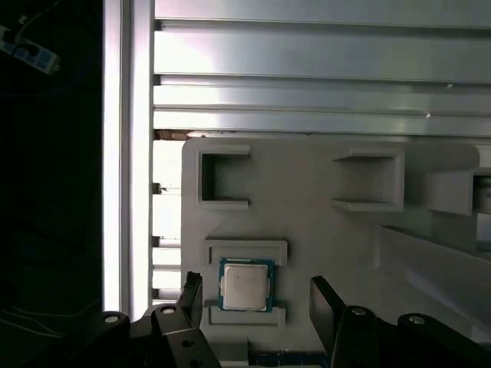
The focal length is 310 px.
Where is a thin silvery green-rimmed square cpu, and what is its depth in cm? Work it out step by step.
Pixel: (244, 279)
Endpoints: (219, 284), (271, 286)
Size in pixels = √((271 - 219)² + (286 - 284)²) = 52 px
Real size ≈ 3.6 cm
Depth = focal length × real size / size in pixels = 310 × 3.6 / 52 = 21.5 cm
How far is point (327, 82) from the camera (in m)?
0.22
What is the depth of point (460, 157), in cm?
22.2
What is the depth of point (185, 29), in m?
0.22
